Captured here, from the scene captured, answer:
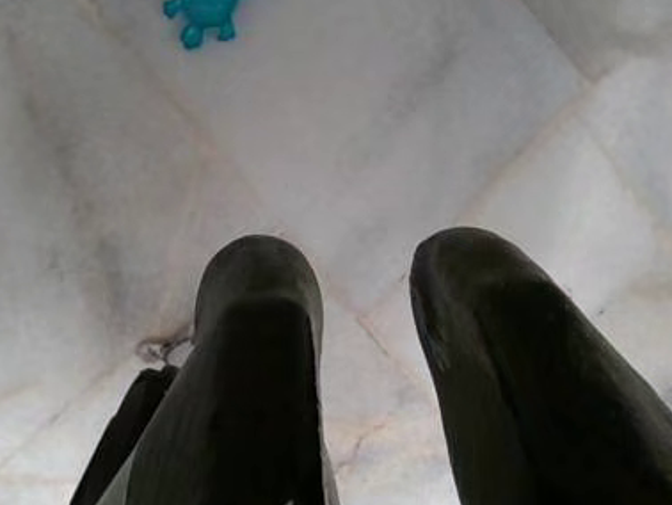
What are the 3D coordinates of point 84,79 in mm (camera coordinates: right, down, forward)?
(-218, -150, 599)

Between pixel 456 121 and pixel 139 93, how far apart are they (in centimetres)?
27.7

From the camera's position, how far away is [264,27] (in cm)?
61.3

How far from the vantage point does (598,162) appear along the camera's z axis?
2.131 ft

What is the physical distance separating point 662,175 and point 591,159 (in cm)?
6.5

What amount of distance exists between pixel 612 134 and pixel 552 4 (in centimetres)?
12.7

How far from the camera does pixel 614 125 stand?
65.0 cm

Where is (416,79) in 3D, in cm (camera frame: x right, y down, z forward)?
(7.0, -15.2, 63.0)

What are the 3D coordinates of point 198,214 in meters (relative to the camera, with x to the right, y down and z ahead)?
(-0.120, -0.033, 0.613)

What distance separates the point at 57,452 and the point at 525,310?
619 millimetres

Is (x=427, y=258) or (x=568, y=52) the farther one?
(x=568, y=52)

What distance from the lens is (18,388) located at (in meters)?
0.603

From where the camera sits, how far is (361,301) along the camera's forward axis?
2.073ft

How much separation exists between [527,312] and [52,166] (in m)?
0.595

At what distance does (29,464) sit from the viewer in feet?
1.990

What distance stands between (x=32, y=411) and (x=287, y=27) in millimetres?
401

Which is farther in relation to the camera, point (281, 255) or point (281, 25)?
point (281, 25)

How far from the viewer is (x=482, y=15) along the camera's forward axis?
2.086 feet

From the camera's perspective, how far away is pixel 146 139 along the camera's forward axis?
0.606m

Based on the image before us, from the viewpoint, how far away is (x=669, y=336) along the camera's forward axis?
666mm

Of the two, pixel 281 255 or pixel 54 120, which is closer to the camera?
pixel 281 255
